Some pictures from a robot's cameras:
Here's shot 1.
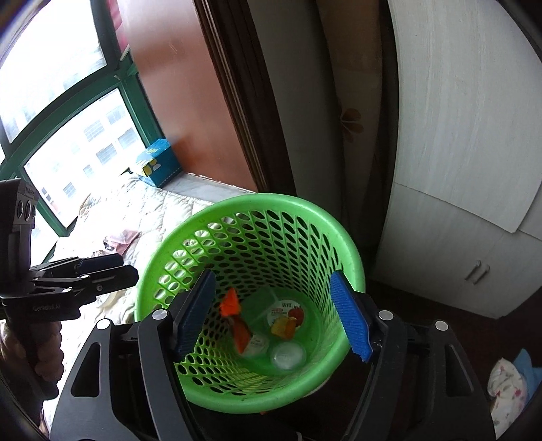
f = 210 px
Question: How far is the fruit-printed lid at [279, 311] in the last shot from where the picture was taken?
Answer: Estimated at 0.390 m.

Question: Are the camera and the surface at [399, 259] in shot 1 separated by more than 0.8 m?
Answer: Nope.

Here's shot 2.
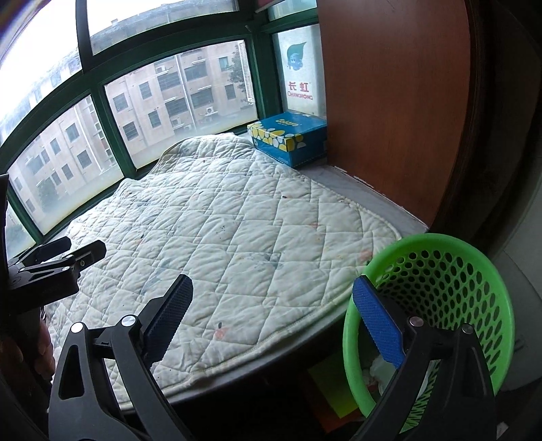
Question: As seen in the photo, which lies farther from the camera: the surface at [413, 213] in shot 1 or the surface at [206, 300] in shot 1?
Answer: The surface at [413, 213] in shot 1 is more distant.

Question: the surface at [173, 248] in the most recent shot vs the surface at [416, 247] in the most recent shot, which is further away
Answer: The surface at [173, 248] in the most recent shot is the farther one.

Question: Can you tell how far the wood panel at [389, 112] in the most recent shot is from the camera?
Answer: It's 0.277 m away.

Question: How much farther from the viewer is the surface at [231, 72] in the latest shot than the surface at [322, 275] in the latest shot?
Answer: That's about 0.388 m.

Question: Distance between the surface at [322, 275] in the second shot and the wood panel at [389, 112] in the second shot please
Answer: Somewhere around 0.288 m.

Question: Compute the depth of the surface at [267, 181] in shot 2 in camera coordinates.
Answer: Looks like 0.472 m.

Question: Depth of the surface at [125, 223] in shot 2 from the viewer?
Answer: Its depth is about 0.463 m.

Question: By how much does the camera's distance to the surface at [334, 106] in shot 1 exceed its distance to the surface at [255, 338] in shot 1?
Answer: Approximately 0.118 m.

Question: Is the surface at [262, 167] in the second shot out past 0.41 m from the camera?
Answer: Yep.

